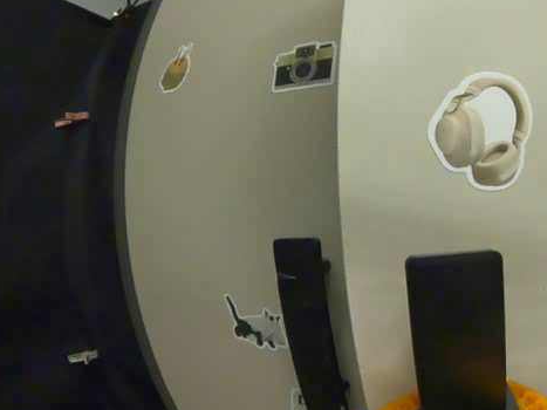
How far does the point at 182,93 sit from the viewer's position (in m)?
0.311

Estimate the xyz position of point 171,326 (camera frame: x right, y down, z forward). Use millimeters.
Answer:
(-103, 115, 319)

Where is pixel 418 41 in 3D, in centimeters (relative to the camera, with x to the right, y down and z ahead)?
(5.4, -7.9, 13.7)

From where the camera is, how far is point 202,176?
29.9cm

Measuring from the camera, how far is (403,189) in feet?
0.447

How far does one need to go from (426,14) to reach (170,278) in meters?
0.286

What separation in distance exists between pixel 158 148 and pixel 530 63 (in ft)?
0.946

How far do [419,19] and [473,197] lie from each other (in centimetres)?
9.3

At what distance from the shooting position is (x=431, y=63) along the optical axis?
5.34 inches

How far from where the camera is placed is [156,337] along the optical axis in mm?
320

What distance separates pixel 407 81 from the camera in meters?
0.137

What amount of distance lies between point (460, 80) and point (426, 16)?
0.126 ft

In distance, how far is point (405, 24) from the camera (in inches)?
5.44

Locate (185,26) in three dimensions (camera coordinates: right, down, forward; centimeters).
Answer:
(-10.5, -17.9, 31.5)

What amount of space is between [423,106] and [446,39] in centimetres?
3.8

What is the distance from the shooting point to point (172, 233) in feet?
1.036

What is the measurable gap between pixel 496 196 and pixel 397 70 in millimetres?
72

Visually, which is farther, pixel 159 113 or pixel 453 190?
pixel 159 113

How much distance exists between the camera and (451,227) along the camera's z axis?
0.433ft
